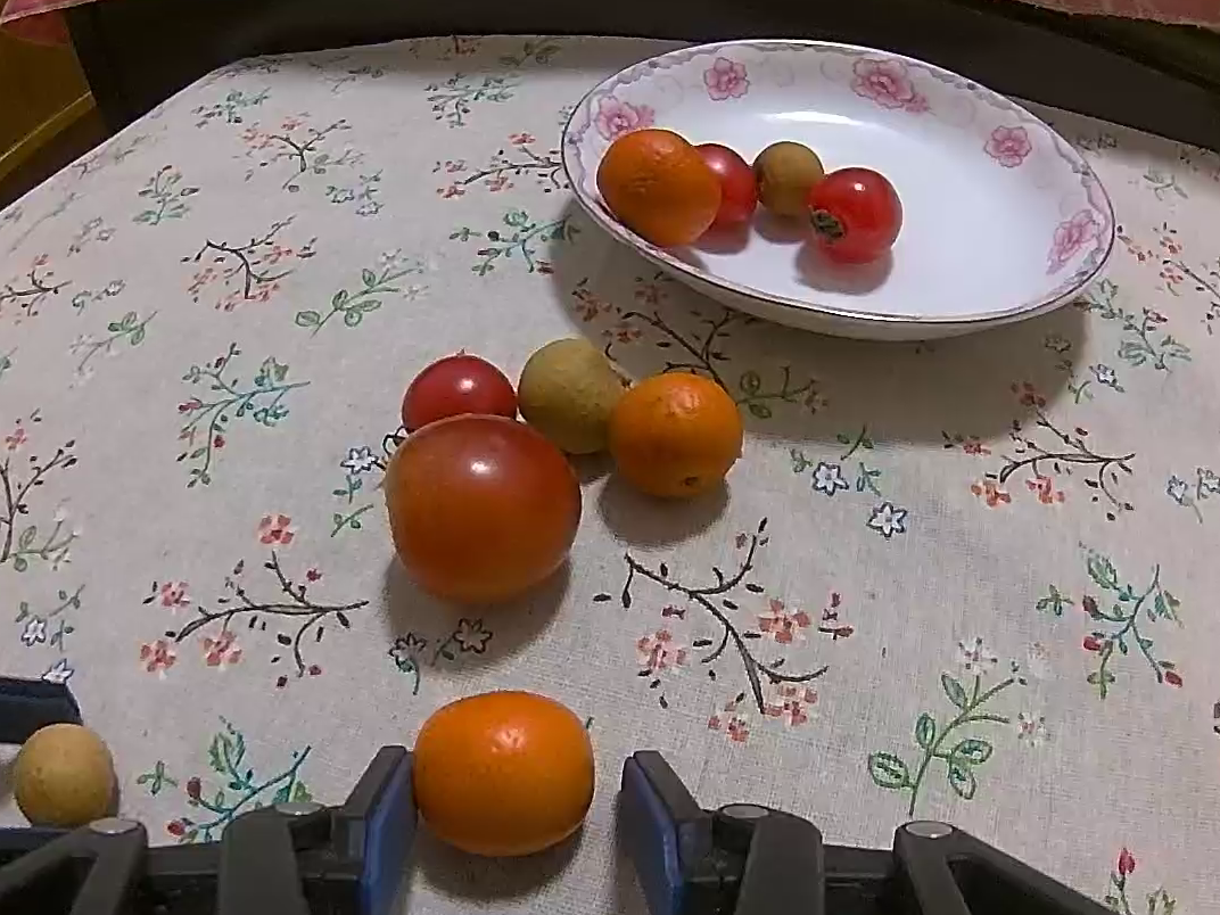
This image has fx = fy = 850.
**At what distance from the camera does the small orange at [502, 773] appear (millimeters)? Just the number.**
134

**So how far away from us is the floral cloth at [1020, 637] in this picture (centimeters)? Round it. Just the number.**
17

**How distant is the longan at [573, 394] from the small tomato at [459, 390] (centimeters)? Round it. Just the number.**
3

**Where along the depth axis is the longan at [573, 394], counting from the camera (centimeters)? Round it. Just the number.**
20

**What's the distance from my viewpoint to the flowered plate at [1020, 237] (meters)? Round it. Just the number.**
0.22

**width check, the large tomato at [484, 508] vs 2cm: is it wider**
yep

